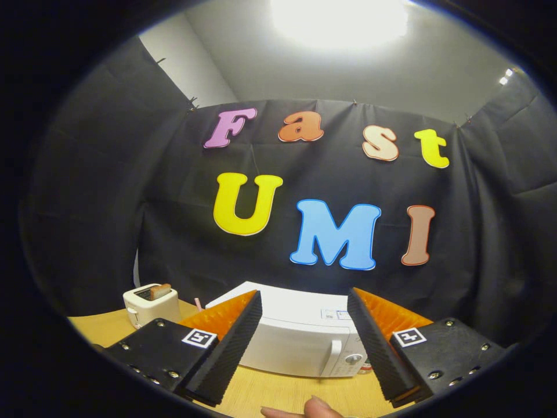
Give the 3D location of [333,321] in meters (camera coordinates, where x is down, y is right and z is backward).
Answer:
(0.296, 0.117, -0.351)

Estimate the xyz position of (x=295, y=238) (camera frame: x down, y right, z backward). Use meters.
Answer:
(0.131, 0.064, -0.714)

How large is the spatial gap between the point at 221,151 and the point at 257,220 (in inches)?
18.44

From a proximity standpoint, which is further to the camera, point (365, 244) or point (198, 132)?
point (198, 132)

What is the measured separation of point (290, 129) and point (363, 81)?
1.598 m

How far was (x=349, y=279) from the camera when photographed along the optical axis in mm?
633

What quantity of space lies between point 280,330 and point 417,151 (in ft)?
3.172

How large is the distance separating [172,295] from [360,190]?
829 mm

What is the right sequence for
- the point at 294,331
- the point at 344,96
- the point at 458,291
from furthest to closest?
the point at 344,96, the point at 458,291, the point at 294,331

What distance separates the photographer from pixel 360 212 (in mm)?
675

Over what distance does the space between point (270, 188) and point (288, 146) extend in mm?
252

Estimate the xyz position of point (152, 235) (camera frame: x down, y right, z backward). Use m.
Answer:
(0.144, -0.665, -0.822)

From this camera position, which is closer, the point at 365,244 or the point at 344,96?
the point at 365,244

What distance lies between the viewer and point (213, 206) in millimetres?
813

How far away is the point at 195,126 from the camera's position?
1.020m

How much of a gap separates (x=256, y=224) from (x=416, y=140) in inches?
35.31

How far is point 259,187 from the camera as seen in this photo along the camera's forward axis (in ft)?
2.622

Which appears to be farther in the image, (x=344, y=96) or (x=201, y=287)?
(x=344, y=96)

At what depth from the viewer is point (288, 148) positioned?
2.748 ft

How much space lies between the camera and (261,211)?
2.520 ft

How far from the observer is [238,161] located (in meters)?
0.868

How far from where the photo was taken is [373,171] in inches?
27.84

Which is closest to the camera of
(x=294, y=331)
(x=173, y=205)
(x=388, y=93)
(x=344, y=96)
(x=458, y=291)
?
(x=294, y=331)
